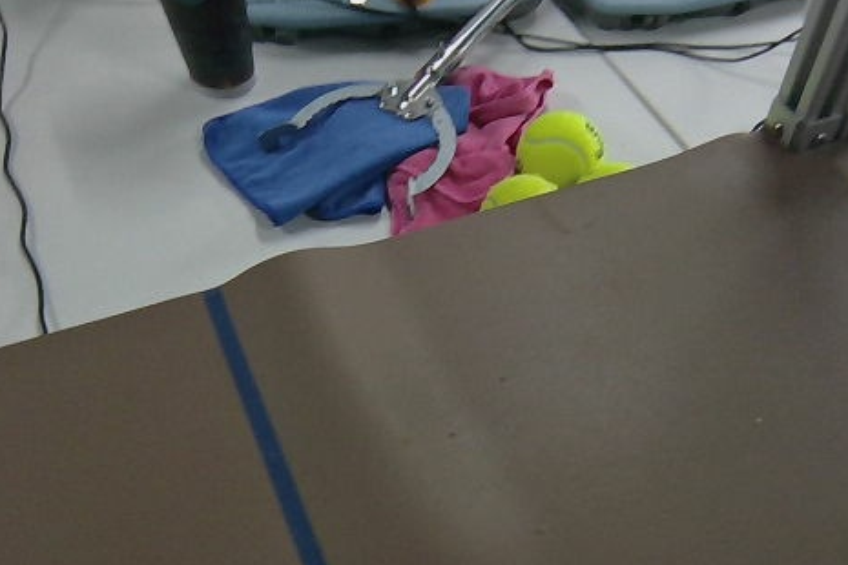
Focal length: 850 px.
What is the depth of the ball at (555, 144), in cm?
66.5
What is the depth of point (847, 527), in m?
0.400
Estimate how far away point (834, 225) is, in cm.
51.6
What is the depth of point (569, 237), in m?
0.501
